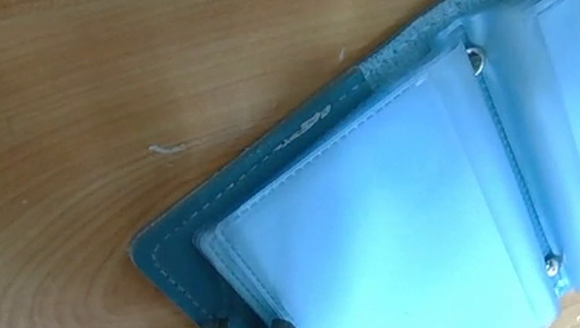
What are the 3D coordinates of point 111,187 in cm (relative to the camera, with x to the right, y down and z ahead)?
(-3.3, 0.4, 12.3)

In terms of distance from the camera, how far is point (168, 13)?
11.5 centimetres

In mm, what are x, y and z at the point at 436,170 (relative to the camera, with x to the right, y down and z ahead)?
(31, 2, 145)

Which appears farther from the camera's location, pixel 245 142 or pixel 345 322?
pixel 345 322

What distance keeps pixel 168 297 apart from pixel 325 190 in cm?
4.0

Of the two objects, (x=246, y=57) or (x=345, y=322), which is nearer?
(x=246, y=57)

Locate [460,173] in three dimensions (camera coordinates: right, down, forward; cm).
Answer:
(3.7, 0.2, 14.8)

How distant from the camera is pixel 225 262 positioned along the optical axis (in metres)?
0.132

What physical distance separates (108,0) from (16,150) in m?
0.030

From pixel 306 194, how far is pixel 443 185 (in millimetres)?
33

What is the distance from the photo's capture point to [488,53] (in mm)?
140

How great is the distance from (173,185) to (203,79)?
2.1 centimetres

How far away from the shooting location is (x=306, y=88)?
13.2 cm

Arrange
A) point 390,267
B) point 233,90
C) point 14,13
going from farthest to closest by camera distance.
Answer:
point 390,267, point 233,90, point 14,13

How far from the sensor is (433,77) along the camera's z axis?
0.447ft

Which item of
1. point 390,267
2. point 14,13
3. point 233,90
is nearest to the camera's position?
point 14,13

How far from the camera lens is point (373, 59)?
0.134m

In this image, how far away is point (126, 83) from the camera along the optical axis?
11.7 centimetres

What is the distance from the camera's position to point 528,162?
15.4 centimetres

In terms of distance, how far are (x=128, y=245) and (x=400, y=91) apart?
0.202ft

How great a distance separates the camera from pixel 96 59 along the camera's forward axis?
0.370ft

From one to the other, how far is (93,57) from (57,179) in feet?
0.075
